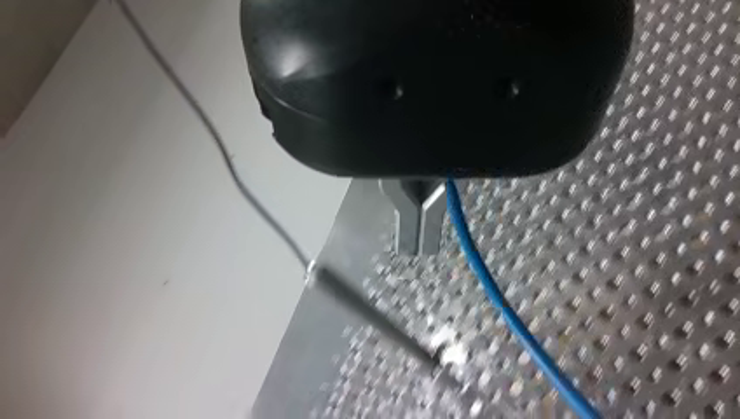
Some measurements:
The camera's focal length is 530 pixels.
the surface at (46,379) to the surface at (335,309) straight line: 1.37 meters.
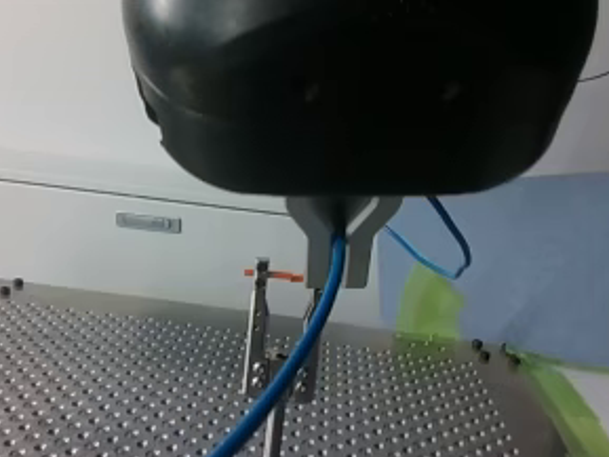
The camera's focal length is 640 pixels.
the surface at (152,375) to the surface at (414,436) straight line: 0.21 meters.
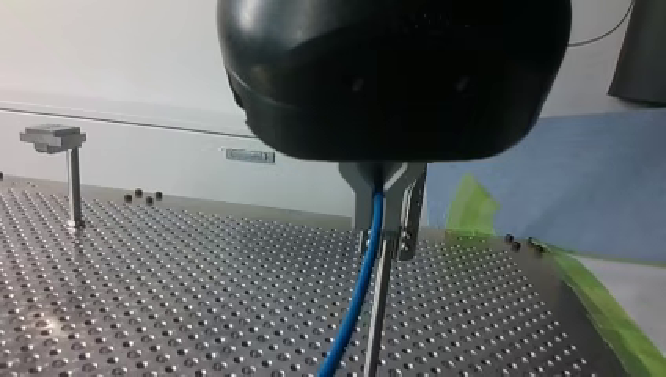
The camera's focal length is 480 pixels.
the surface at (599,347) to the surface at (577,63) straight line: 1.01 meters.
